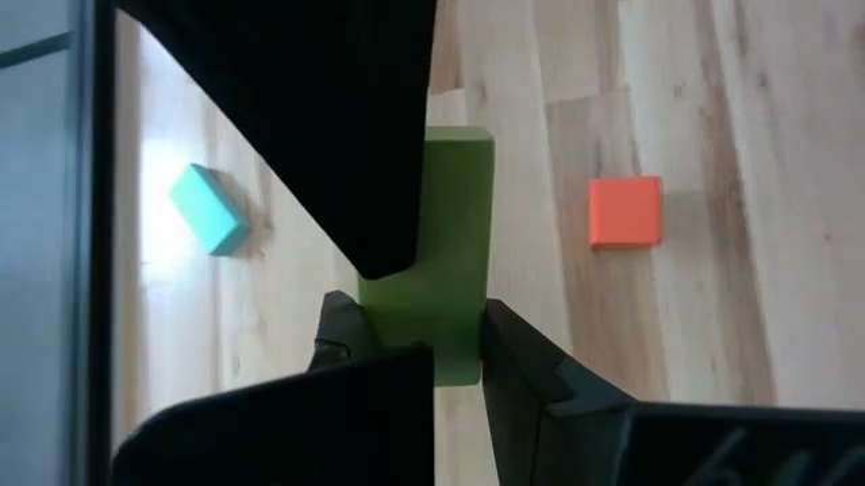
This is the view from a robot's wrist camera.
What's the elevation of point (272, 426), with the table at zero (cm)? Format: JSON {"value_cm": 19.8}
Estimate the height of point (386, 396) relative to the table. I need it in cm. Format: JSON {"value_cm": 18.5}
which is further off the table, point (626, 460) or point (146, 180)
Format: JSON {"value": "point (626, 460)"}
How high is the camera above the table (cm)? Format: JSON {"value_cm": 23.4}
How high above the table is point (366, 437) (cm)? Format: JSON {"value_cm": 18.6}
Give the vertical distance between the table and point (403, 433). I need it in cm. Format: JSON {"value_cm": 18.0}
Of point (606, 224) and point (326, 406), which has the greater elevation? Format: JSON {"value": "point (326, 406)"}
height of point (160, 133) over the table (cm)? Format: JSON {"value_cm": 0.0}
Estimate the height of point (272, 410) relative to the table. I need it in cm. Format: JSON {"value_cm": 19.8}
